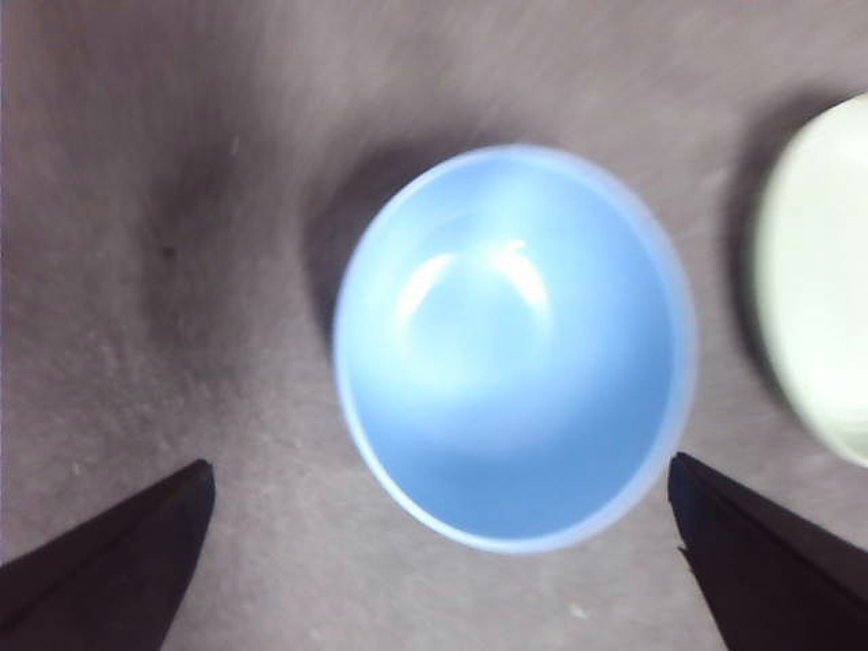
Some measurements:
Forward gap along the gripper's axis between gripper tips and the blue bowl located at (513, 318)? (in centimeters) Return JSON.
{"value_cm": 14.2}
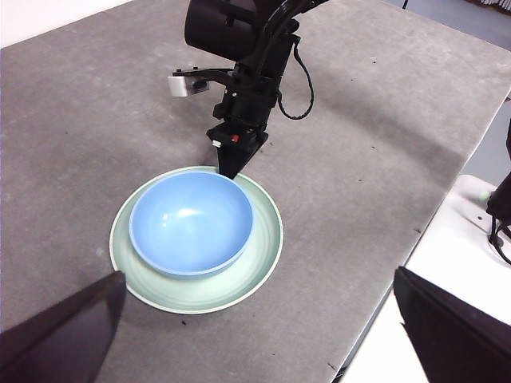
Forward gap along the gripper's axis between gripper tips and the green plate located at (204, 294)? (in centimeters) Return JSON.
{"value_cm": 21.6}
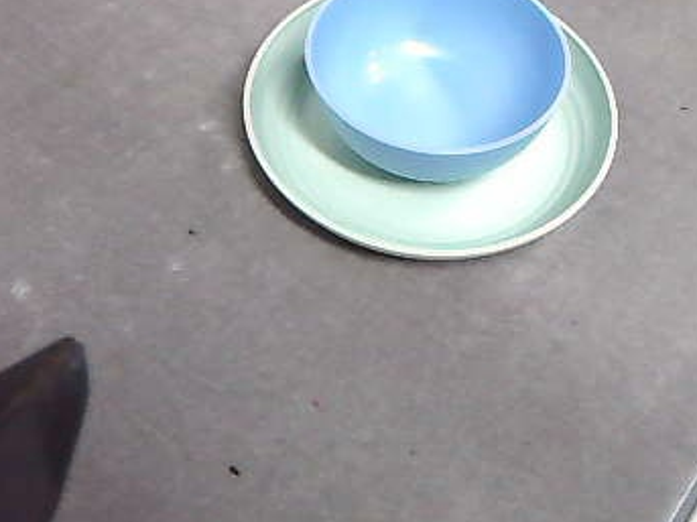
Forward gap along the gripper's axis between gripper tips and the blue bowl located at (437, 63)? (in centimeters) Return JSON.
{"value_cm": 40.7}
